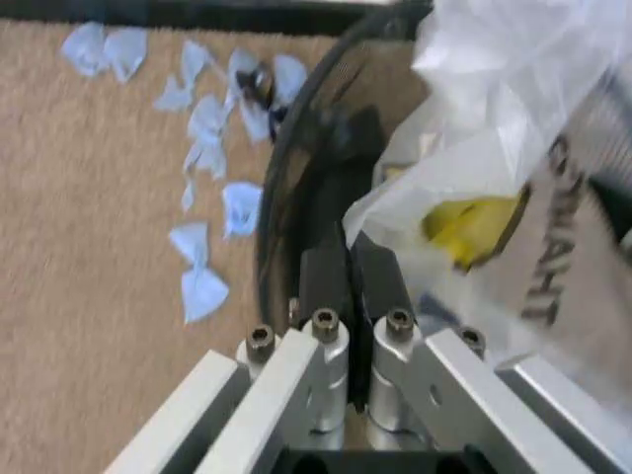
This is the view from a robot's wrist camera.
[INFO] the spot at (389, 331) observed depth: 9.0 cm.
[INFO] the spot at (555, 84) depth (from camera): 15.0 cm.
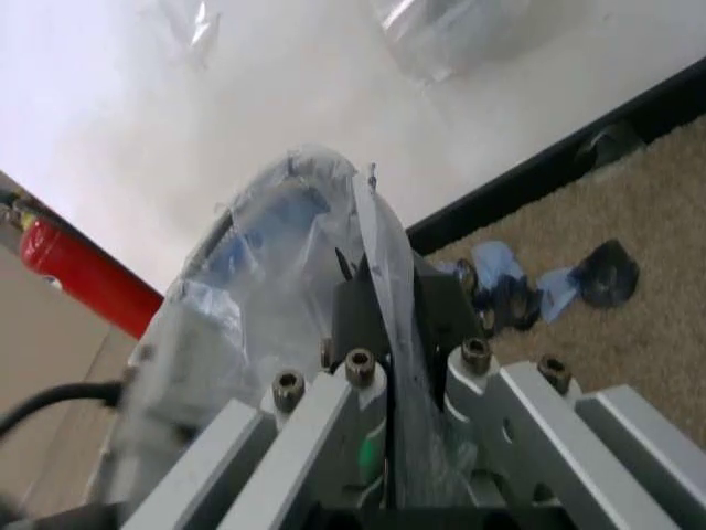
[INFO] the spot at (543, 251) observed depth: 44.1 cm.
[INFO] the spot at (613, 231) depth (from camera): 39.3 cm.
